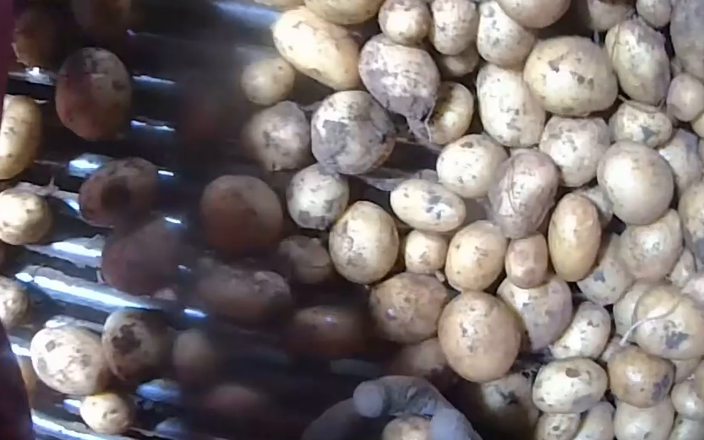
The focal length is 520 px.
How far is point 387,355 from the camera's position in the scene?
33.8cm

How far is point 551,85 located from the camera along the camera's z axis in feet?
0.913

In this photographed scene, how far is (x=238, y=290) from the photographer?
300mm

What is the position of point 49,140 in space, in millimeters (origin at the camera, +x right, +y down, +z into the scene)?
(-208, -53, 314)

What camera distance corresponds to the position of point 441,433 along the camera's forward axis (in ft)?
0.800

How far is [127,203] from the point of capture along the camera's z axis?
28.7 centimetres

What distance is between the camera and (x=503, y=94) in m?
0.311

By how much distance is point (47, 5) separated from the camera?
27.9 cm

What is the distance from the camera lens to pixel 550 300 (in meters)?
0.327

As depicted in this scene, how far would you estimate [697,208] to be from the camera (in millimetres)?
280
